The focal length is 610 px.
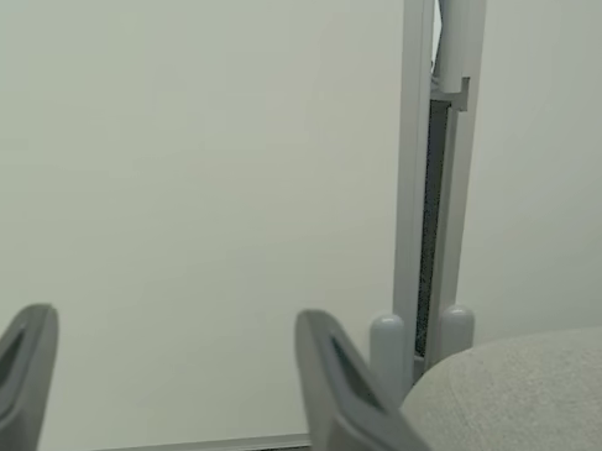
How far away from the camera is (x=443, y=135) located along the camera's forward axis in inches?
27.28

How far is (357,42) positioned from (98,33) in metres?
0.254

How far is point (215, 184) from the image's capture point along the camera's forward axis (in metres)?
0.653

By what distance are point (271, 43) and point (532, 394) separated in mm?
399

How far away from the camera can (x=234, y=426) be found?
2.472 feet

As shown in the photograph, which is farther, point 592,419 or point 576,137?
point 576,137

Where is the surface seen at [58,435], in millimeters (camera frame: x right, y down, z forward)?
(-305, 266, 708)

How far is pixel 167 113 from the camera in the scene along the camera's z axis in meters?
0.621

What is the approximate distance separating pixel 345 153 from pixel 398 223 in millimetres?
102

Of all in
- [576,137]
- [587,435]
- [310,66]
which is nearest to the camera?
[587,435]

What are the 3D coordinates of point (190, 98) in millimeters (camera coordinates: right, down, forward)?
(-113, -129, 621)

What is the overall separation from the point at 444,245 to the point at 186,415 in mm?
371

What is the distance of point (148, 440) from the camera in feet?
2.419

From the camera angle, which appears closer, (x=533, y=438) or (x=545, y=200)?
(x=533, y=438)

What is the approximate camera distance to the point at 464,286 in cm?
75.6

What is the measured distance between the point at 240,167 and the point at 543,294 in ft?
1.300

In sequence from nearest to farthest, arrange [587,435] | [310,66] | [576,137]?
[587,435]
[310,66]
[576,137]

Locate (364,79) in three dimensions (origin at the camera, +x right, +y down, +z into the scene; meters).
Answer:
(0.059, -0.144, 0.649)

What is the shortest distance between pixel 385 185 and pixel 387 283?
116mm

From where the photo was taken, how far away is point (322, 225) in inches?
27.13

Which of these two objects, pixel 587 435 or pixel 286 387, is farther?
pixel 286 387

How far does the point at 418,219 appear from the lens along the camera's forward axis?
71.0 cm

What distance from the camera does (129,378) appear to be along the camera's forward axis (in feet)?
2.314
